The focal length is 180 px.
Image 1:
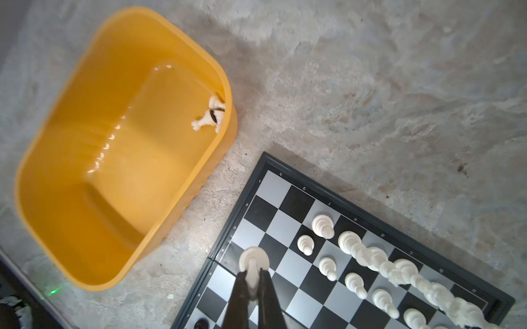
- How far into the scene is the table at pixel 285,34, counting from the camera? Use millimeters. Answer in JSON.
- {"value_mm": 213}
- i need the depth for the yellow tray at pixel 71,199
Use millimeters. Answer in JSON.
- {"value_mm": 236}
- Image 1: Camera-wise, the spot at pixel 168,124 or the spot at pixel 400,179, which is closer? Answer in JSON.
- {"value": "spot at pixel 400,179"}
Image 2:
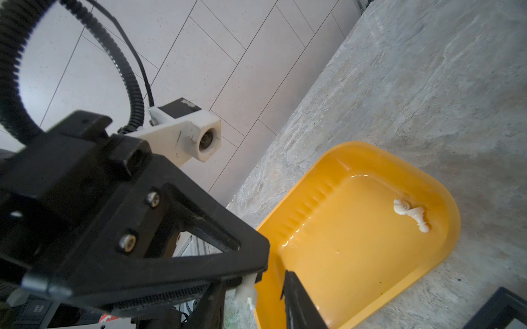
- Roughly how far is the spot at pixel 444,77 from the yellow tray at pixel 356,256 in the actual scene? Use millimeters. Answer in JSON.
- {"value_mm": 261}
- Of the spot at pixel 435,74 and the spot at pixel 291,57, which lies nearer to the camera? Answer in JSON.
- {"value": "spot at pixel 435,74"}
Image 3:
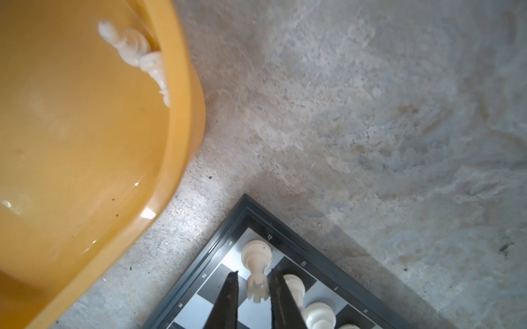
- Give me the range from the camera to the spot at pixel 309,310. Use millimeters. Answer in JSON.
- {"value_mm": 116}
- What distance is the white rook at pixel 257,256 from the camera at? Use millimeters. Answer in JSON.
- {"value_mm": 102}
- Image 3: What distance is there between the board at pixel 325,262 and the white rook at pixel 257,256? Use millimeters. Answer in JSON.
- {"value_mm": 43}
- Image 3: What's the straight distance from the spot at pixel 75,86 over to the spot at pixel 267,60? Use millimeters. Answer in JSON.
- {"value_mm": 109}
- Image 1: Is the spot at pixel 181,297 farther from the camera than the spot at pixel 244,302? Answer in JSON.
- {"value": true}
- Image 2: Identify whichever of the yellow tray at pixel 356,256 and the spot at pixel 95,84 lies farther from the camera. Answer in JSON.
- {"value": "spot at pixel 95,84"}
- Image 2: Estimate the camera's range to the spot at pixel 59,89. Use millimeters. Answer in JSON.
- {"value_mm": 378}
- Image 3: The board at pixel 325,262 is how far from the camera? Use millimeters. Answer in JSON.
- {"value_mm": 111}
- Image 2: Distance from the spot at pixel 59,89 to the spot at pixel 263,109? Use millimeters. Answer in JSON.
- {"value_mm": 452}
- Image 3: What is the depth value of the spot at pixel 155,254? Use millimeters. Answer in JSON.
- {"value_mm": 133}
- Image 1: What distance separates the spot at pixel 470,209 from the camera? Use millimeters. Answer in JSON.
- {"value_mm": 180}
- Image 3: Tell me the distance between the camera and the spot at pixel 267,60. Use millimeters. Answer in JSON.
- {"value_mm": 104}
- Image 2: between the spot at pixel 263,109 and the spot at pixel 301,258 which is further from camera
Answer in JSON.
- {"value": "spot at pixel 263,109"}
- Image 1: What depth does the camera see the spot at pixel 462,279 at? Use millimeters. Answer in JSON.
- {"value_mm": 163}
